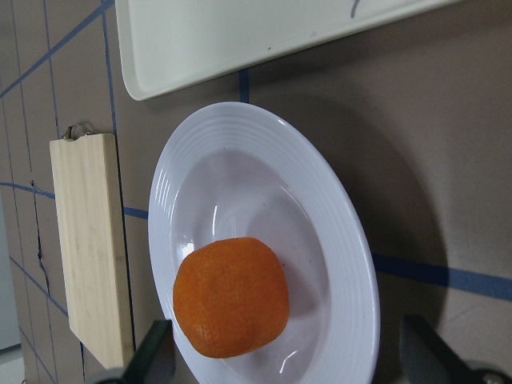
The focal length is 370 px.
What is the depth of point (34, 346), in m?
1.01
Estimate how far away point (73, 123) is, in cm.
54.8
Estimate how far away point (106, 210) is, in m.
0.45
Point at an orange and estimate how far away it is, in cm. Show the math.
Position in the image: (233, 296)
Edges: (210, 244), (251, 350)
Size in pixels = √((251 − 210)² + (350 − 244)²) = 114 px
True size ≈ 6.6 cm
Distance = focal length × true size ÷ size in pixels = 370 × 6.6 ÷ 114 = 21.4 cm
